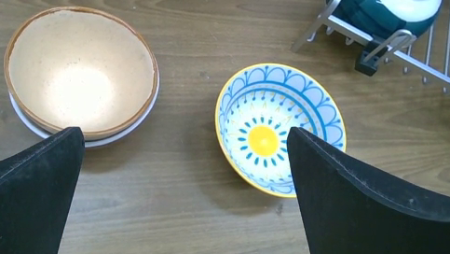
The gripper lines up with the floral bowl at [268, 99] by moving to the right.
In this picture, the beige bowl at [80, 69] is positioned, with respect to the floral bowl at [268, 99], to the left.
